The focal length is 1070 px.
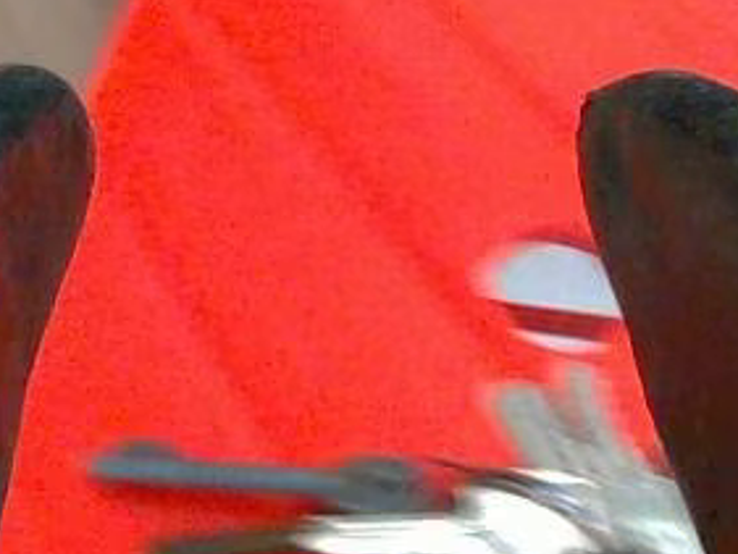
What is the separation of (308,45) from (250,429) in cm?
10.9

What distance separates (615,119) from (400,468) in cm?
9.6

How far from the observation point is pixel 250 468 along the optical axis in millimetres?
183

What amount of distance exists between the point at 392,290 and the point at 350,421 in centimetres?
2.9

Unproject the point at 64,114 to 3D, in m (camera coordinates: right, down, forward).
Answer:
(-0.027, -0.014, 0.090)

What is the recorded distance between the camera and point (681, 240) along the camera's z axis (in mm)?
83

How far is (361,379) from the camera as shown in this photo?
19.2cm

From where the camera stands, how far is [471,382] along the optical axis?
189mm

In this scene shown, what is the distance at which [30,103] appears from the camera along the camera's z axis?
83 millimetres

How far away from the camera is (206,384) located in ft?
0.640

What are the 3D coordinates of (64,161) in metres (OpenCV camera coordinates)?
(-0.026, -0.010, 0.090)

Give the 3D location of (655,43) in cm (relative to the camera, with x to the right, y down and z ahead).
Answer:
(6.7, -5.5, 24.9)

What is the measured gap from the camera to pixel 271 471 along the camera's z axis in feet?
0.596

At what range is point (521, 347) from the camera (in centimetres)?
19.2

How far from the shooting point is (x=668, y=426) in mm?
90
